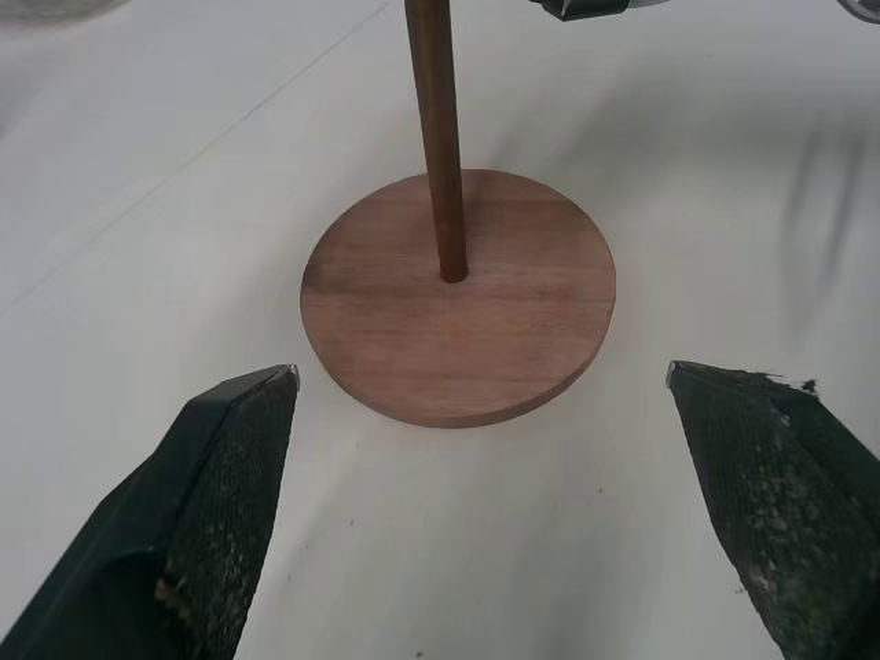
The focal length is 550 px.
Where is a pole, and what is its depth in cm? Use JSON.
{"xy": [429, 19], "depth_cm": 14.1}
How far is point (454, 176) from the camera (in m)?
0.192
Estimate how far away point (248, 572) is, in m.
0.076
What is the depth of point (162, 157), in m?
0.328
